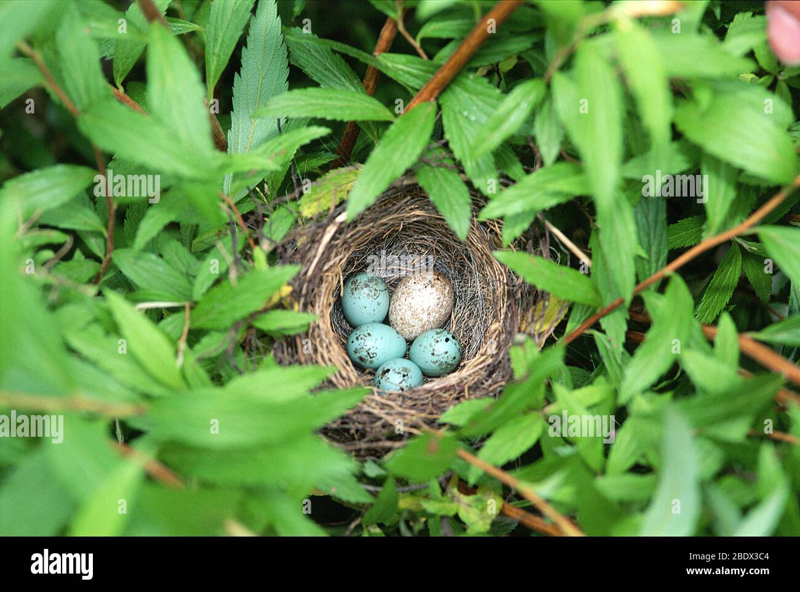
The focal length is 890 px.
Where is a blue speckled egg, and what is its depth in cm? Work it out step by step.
Position in the image: (375, 344)
Endpoints: (347, 348), (405, 342)
Apparent span = sqrt((405 - 347)^2 + (348 - 342)^2) = 58 px
Actual span ≈ 1.9 cm
Depth = focal length * actual span / apparent span = 890 * 1.9 / 58 = 29.2 cm
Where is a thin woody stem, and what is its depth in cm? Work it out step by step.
Position in the image: (370, 89)
Endpoints: (338, 167), (403, 8)
Apparent span = sqrt((403 - 338)^2 + (167 - 8)^2) = 172 px
Actual span ≈ 4.8 cm
Depth = focal length * actual span / apparent span = 890 * 4.8 / 172 = 24.8 cm
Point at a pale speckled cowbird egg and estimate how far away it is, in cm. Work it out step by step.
Position in the image: (421, 304)
Endpoints: (396, 328), (447, 277)
Apparent span = sqrt((447 - 396)^2 + (328 - 277)^2) = 72 px
Actual span ≈ 2.4 cm
Depth = focal length * actual span / apparent span = 890 * 2.4 / 72 = 29.7 cm
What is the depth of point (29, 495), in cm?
17.2
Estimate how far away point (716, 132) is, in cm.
19.8
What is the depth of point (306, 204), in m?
0.246
